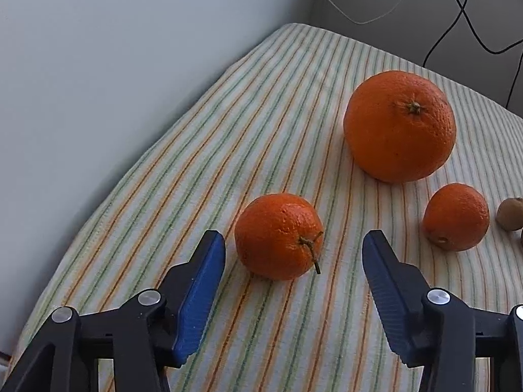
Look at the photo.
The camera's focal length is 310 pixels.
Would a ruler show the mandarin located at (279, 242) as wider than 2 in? no
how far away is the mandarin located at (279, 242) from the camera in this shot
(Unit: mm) 109 mm
